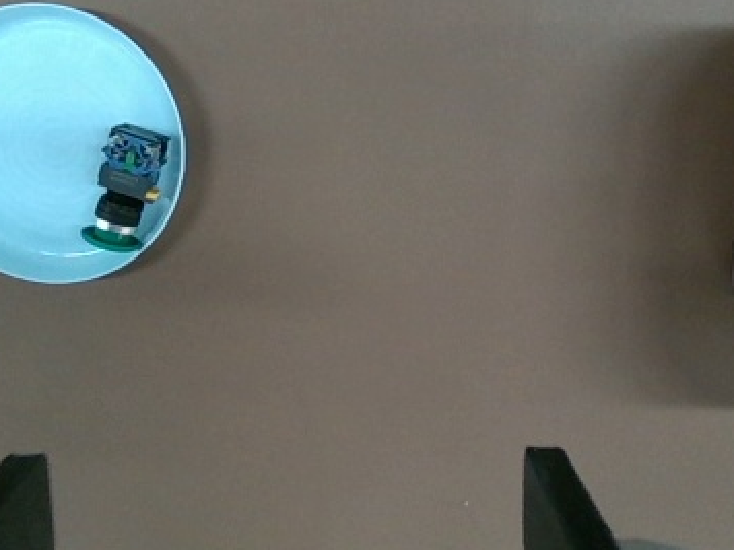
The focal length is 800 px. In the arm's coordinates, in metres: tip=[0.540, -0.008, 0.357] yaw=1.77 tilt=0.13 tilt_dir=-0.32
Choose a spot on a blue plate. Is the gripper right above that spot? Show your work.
Blue plate: pixel (7, 124)
Going straight down, the gripper lands at: (364, 146)
Error right in the picture ≈ -0.238 m
Error up in the picture ≈ 0.015 m
Picture right, in the arm's axes = (cos(yaw), sin(yaw)) = (cos(1.77), sin(1.77)) = (-0.198, 0.980)
Picture up, in the arm's axes = (-sin(yaw), cos(yaw)) = (-0.980, -0.198)
Move = error right × picture right + error up × picture up = -0.238 × (-0.198, 0.980) + 0.015 × (-0.980, -0.198) = (0.032, -0.236) m
New position = tip + move = (0.540, -0.008) + (0.032, -0.236) = (0.572, -0.244) m
Length of the move = √(0.032² + (-0.236)²) = 0.238 m
Lined up (within 0.02 m)? 0.238 ≥ 0.02, so no
